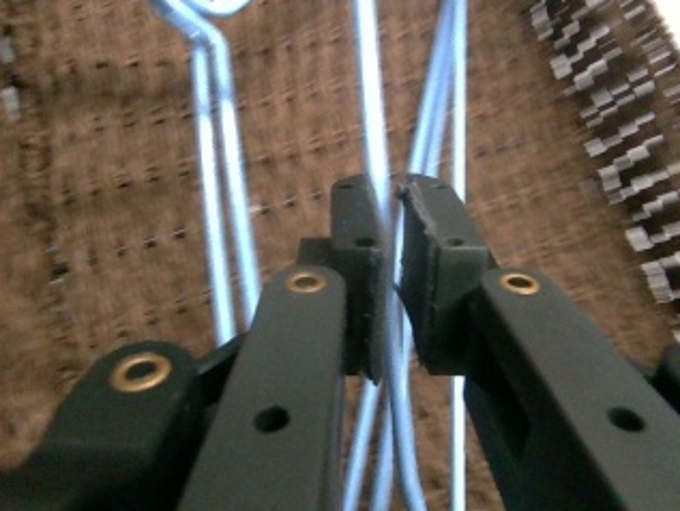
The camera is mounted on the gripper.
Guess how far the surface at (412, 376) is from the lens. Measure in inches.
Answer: 7.3
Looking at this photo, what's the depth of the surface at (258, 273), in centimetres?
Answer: 18.2
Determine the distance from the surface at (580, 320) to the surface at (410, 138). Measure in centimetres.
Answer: 15.8
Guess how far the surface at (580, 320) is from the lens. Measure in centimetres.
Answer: 6.8
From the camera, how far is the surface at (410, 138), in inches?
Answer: 8.4
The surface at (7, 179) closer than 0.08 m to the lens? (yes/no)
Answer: no
